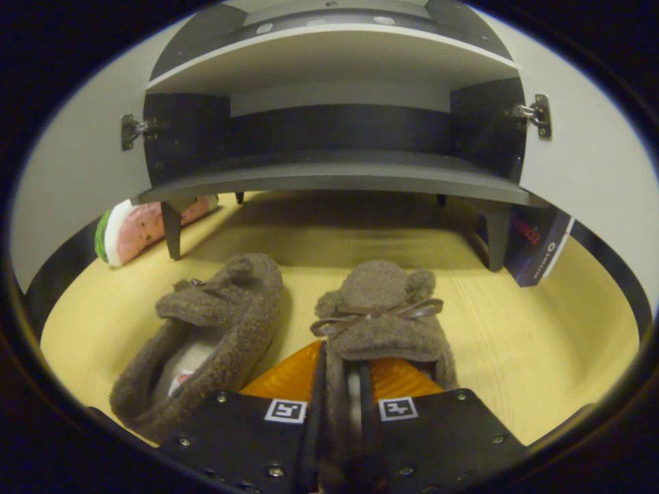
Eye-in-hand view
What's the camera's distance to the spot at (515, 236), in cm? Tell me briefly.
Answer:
It's 20.7cm away.
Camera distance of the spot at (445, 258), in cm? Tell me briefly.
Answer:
Somewhere near 26.3cm.
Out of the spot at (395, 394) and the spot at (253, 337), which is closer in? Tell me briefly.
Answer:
That's the spot at (395, 394).
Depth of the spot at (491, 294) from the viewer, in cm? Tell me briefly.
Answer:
That's 19.6cm.
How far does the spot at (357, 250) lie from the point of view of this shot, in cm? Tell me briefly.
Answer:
I'd estimate 28.9cm.
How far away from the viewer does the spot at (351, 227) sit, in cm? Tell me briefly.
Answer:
I'd say 34.5cm.
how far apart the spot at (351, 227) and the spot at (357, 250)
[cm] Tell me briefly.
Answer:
The distance is about 7.0cm.
